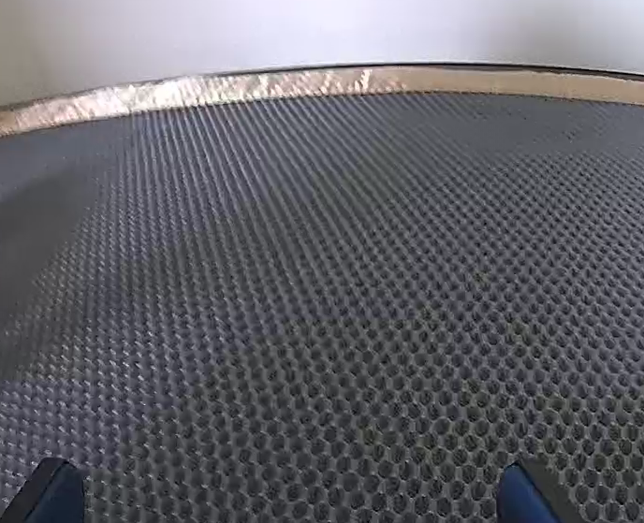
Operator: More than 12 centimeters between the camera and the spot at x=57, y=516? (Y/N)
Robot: N
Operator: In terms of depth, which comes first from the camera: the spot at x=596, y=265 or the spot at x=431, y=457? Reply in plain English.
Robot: Between the spot at x=431, y=457 and the spot at x=596, y=265, the nearer to the camera turns out to be the spot at x=431, y=457.
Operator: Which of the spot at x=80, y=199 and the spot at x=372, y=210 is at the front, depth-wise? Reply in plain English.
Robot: Between the spot at x=372, y=210 and the spot at x=80, y=199, the nearer to the camera turns out to be the spot at x=372, y=210.
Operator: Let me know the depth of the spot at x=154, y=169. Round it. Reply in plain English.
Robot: Seen from the camera, the spot at x=154, y=169 lies at a depth of 33 centimeters.
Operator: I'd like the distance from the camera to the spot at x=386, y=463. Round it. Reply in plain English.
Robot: Along the camera's viewing axis, the spot at x=386, y=463 is 16 centimeters out.
